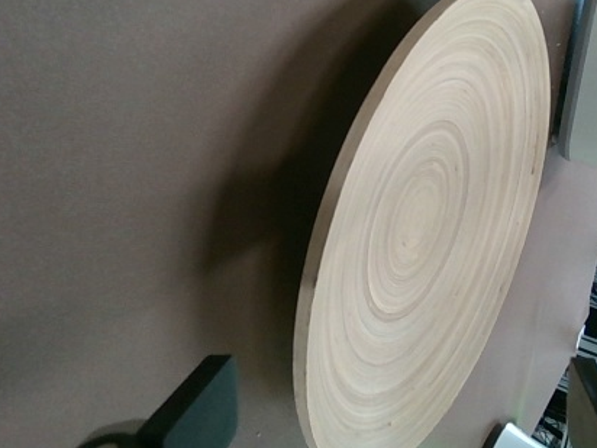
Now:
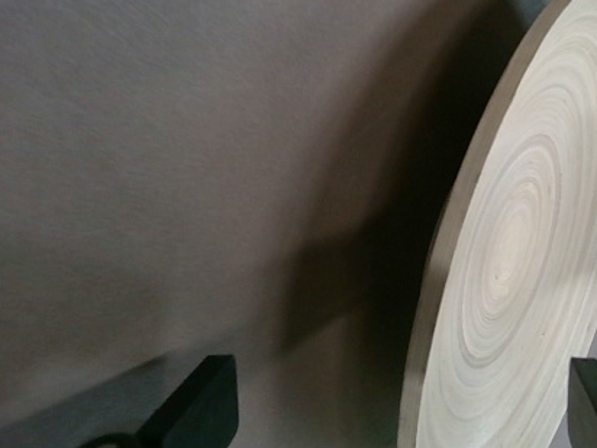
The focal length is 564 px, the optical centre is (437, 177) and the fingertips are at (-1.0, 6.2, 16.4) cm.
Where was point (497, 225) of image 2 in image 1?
[401, 199]
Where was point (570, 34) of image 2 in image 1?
[456, 36]
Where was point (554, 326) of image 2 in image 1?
[467, 288]
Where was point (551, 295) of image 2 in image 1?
[464, 259]
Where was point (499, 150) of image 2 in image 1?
[393, 136]
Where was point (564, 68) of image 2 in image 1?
[459, 64]
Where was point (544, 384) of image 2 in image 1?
[457, 338]
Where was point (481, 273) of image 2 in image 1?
[387, 240]
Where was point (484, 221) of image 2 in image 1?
[386, 195]
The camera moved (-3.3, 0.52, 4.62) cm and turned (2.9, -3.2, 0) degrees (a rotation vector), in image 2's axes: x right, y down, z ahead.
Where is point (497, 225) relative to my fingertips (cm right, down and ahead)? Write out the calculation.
Match in image 1: (401, 199)
Lens distortion: small
Corrected for the turn = (401, 199) rotated by (-2.9, 3.2, 0) degrees = (432, 228)
Disparity in x = 432 - 497 = -65 px
Pixels from centre = 432 - 437 = -5 px
Depth = (focal length * move right - pixels from centre * move ahead) / disparity = (564 * (-3.3) - (-5) * 4.62) / (-65) = (-1861.2 - (-23.1)) / (-65) = -1838.1 / (-65) = 28.3 cm
Right of the camera = (x - centre x) * depth / focal length = (497 - 437) * 28.3 / 564 = 3.0 cm
Down from the camera = (y - centre y) * depth / focal length = (225 - 177) * 28.3 / 564 = 2.4 cm
Offset = (right, down, depth) - fingertips = (3.0, 2.4, 28.3) - (-1.0, 6.2, 16.4) = (4.0, -3.8, 11.9) cm
Is that point where the fingertips would close? no
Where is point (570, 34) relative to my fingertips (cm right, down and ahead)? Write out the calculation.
Match in image 1: (456, 36)
Lens distortion: small
Corrected for the turn = (456, 36) rotated by (-2.9, 3.2, 0) degrees = (487, 66)
Disparity in x = 487 - 570 = -83 px
Pixels from centre = 487 - 437 = 50 px
Depth = (focal length * move right - pixels from centre * move ahead) / disparity = (564 * (-3.3) - 50 * 4.62) / (-83) = (-1861.2 - 231) / (-83) = -2092.2 / (-83) = 25.2 cm
Right of the camera = (x - centre x) * depth / focal length = (570 - 437) * 25.2 / 564 = 5.9 cm
Down from the camera = (y - centre y) * depth / focal length = (34 - 177) * 25.2 / 564 = -6.4 cm
Offset = (right, down, depth) - fingertips = (5.9, -6.4, 25.2) - (-1.0, 6.2, 16.4) = (6.9, -12.6, 8.8) cm
Is that point where the fingertips would close? no
